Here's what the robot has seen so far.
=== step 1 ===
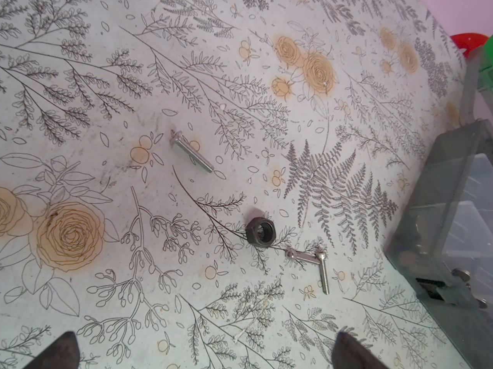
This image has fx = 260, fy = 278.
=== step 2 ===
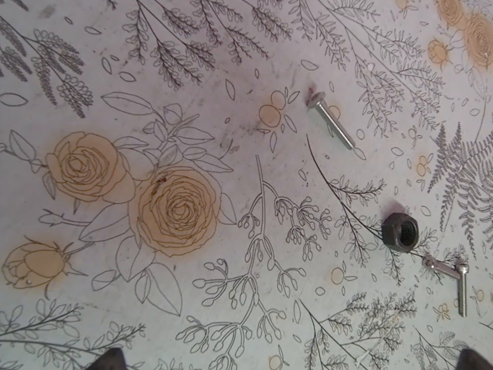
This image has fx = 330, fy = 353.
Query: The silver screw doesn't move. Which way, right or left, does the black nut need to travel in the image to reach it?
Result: Left
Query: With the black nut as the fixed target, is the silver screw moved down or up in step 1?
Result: Down
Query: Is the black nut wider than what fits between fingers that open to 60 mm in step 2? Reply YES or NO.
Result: NO
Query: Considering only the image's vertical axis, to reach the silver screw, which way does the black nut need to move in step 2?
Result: Up
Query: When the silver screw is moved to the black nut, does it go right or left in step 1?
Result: Right
